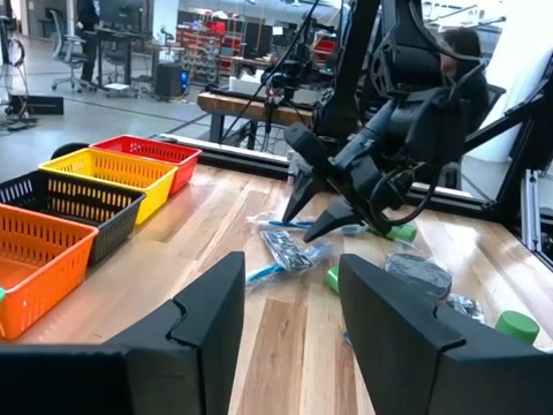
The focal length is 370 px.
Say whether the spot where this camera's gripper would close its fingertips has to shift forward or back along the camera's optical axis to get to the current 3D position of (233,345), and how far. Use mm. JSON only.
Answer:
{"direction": "back", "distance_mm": 25}

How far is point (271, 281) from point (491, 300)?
0.28 metres

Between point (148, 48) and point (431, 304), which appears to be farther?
point (148, 48)

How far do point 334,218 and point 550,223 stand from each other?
52.2 centimetres

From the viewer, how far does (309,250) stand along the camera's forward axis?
0.49 meters

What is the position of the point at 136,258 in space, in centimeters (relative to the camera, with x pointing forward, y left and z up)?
(41.7, 15.9, -5.8)

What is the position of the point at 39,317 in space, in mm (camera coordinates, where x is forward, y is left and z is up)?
(303, 199, -93)

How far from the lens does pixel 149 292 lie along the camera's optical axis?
0.37 meters

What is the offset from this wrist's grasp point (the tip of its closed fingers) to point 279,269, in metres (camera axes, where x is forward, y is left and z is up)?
(0.327, 0.002, -0.052)

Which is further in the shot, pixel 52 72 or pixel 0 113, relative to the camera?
pixel 52 72

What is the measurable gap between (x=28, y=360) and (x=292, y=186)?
0.71m

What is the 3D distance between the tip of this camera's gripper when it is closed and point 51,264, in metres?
0.26

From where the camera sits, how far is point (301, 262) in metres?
0.45

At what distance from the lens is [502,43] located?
3.36 meters

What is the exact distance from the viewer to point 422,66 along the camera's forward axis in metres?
0.43

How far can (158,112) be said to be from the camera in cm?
431.8

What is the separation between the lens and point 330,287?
0.43 m

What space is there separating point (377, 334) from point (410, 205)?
2.403 feet

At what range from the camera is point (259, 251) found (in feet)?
1.56

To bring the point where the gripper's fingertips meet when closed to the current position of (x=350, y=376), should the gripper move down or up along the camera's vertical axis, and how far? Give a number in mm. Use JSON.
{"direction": "down", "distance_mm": 121}

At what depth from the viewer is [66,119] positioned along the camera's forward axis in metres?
4.02

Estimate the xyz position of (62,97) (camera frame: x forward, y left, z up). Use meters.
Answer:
(4.245, 2.499, 1.287)

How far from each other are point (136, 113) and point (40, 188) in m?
4.23

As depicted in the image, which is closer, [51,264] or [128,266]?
[51,264]

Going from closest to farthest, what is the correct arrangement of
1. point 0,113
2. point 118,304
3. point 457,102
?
point 118,304, point 457,102, point 0,113

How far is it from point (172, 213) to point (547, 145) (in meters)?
0.66

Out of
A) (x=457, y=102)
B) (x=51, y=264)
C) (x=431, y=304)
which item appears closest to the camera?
(x=431, y=304)
